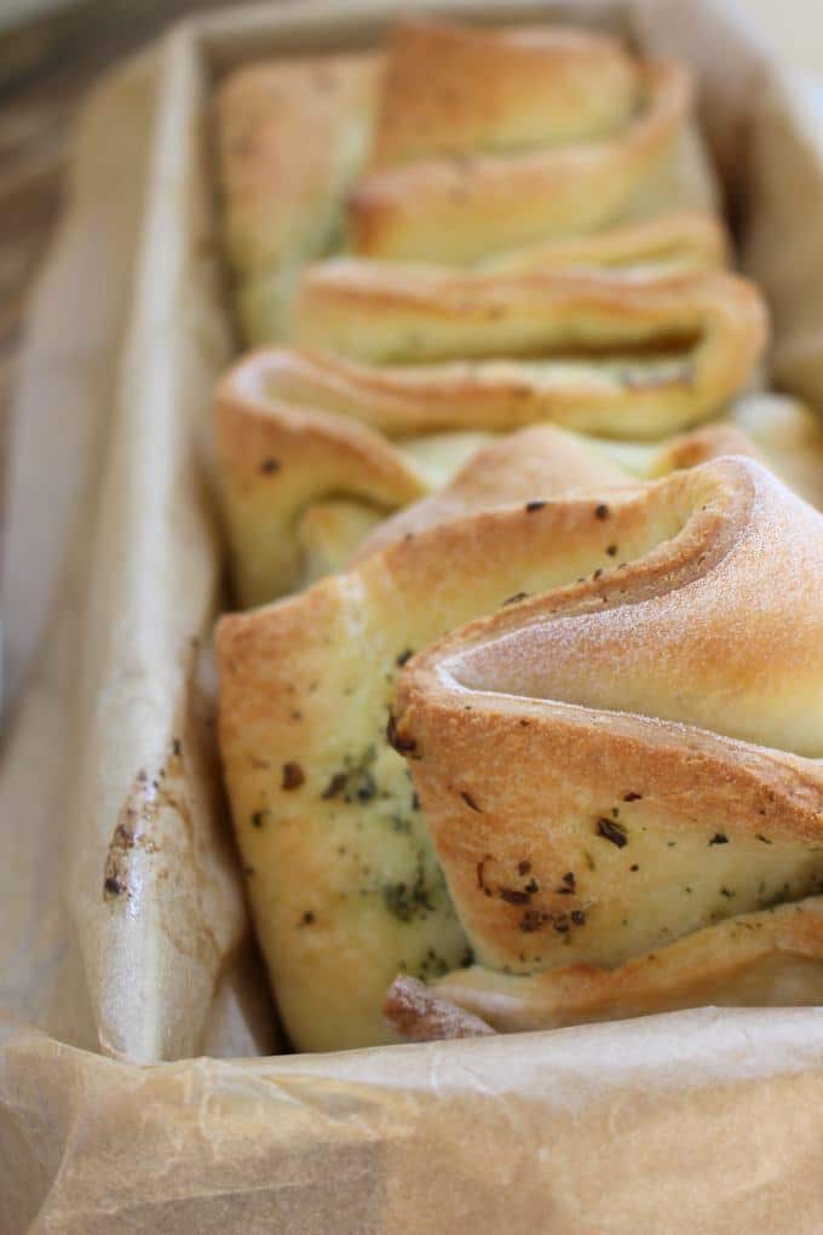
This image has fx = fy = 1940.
Question: Depth estimate for the bread fold at <508, 143>, please. Measure in cm.
Answer: 44.9

